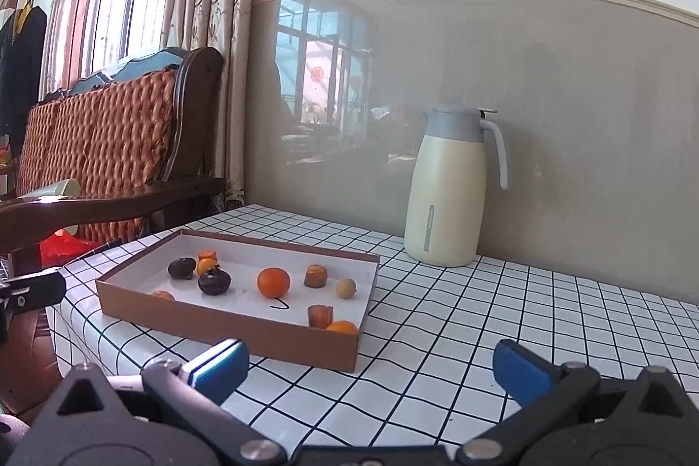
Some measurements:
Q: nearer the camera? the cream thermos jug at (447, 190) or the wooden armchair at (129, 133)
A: cream thermos jug
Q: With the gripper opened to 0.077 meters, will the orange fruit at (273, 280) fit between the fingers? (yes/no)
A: yes
